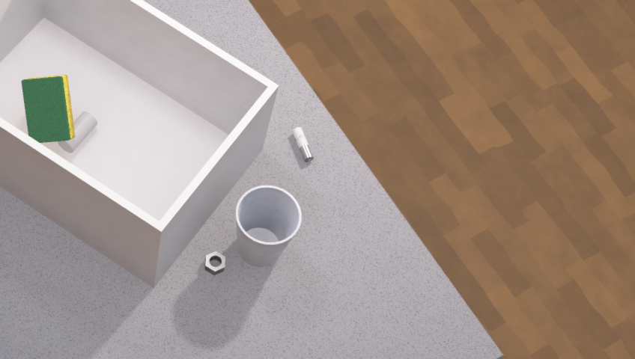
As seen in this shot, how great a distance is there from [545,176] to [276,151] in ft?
4.192

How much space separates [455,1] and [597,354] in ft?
3.053

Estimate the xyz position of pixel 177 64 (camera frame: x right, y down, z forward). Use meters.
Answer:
(-0.188, -0.155, 1.751)

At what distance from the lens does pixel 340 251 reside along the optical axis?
69.41 inches

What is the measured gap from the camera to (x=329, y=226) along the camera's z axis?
177.9cm

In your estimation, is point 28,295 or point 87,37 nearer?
point 28,295

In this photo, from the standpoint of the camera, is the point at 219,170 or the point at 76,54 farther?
the point at 76,54

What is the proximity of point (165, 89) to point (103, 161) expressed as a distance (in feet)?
0.458

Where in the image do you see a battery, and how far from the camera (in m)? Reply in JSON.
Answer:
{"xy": [302, 144], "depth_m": 1.817}

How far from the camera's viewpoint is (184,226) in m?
1.648

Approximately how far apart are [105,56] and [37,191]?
0.875ft

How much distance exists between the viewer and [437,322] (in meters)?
1.737

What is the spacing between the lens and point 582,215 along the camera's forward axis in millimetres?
2928

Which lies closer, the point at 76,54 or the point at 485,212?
the point at 76,54

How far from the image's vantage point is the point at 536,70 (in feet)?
10.162

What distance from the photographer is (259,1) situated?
306.1cm

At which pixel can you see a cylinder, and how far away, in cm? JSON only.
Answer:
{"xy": [81, 132], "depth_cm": 175.5}

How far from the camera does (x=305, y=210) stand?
178.4 centimetres

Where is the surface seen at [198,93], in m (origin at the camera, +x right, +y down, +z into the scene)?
(-0.162, -0.118, 1.777)
